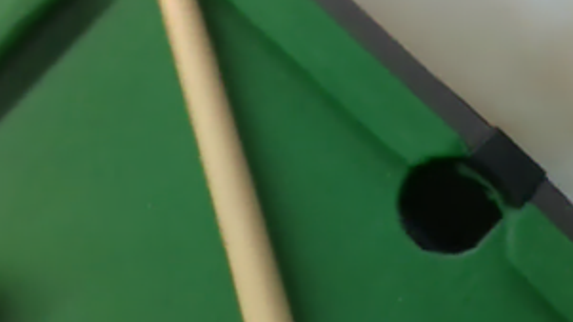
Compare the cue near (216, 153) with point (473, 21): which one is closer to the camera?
cue near (216, 153)
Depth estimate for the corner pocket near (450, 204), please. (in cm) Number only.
30.6
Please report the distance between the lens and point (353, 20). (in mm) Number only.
283
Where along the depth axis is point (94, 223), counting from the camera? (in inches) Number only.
12.3
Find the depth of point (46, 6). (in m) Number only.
0.310
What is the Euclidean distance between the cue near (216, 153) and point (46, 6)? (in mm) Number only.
79
